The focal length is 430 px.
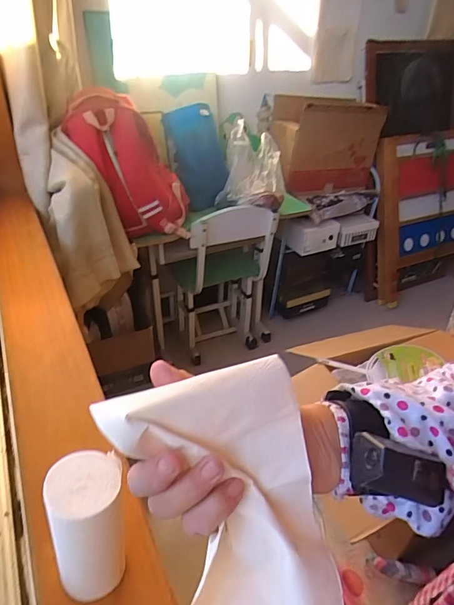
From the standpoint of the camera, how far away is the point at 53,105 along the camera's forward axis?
1482 millimetres

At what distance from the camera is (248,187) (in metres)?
1.63

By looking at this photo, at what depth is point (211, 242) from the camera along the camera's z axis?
5.256 feet

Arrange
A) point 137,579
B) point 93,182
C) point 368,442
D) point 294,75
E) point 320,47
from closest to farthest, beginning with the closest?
point 368,442 < point 137,579 < point 93,182 < point 320,47 < point 294,75

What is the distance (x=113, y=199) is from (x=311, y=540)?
125.8 centimetres

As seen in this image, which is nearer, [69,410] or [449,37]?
[69,410]

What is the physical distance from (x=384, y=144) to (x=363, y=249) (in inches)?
20.72

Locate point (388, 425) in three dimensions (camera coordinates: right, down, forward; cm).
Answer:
(11.9, 9.1, 31.5)

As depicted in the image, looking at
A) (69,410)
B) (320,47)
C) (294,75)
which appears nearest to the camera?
(69,410)

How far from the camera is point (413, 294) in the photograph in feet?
8.52

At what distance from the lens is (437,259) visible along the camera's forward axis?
2.62 meters

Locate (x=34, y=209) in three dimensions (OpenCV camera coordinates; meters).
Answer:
(-0.558, -0.271, 1.239)

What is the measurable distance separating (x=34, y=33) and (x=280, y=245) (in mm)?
1225

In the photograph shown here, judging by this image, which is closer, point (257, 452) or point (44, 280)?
point (257, 452)

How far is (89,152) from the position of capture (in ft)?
4.38

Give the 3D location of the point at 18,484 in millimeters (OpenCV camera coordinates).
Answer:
(-244, 213, 500)

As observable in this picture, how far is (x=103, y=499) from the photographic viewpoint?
338 millimetres

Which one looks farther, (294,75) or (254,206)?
(294,75)

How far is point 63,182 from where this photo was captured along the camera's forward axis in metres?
1.14

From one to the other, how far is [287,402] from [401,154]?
7.325 ft

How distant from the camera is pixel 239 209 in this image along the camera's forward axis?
1.56m

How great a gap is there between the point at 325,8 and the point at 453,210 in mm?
1509
